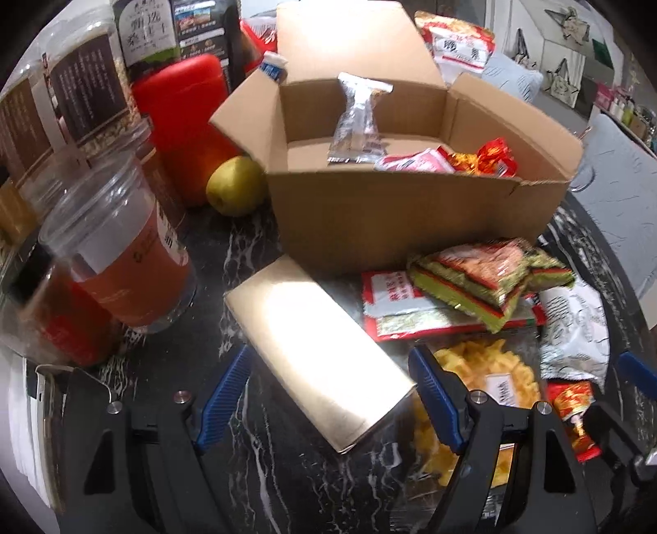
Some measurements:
Query: What's the range from the camera to the point at (166, 275)?
(1) 14cm
(2) 22cm
Result: 1
Query: Depth reading at the point at (299, 187)?
(1) 6cm
(2) 11cm
Result: 2
Query: How far into the scene is the point at (305, 224), counting from the camera?
(1) 21cm
(2) 14cm
Result: 2
Query: Quick one: depth of the point at (131, 218)?
(1) 109cm
(2) 11cm
(3) 50cm
(4) 23cm
Result: 2
Query: Q: distance between the point at (349, 146) and the point at (131, 218)?
(1) 65cm
(2) 23cm
(3) 46cm
(4) 32cm
Result: 2
Query: What depth does the camera see the point at (486, 364) at?
(1) 11cm
(2) 2cm
(3) 25cm
(4) 5cm
Result: 1
Query: How much distance separates the camera from the point at (412, 433)?
(1) 8cm
(2) 12cm
(3) 6cm
Result: 2
